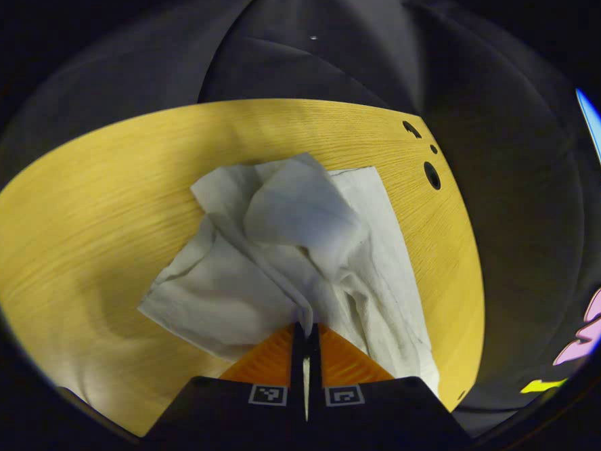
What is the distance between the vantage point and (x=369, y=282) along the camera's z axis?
16.2 centimetres

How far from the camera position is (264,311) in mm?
117

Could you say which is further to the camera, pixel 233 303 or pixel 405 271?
pixel 405 271

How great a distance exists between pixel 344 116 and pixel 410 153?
134 millimetres

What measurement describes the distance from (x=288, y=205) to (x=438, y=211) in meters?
0.269

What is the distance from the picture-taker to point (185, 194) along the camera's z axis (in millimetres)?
118

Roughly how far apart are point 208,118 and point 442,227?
339 mm

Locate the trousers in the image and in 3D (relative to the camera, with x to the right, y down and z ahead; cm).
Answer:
[294, 258], at (-0.4, 2.4, 13.6)

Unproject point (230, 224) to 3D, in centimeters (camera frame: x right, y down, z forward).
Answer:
(-4.2, -0.1, 12.4)

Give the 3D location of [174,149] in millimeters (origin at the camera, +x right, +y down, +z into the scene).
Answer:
(-84, -59, 120)

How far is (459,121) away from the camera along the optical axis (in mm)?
299

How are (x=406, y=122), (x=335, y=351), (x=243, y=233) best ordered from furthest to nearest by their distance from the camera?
(x=406, y=122) > (x=243, y=233) > (x=335, y=351)

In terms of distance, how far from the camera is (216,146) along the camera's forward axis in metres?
0.137

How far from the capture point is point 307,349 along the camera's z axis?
0.096 meters

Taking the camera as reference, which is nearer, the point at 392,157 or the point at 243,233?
the point at 243,233

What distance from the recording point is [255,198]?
0.129m

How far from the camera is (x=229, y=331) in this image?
105 millimetres

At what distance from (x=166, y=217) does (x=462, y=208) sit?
49.1cm
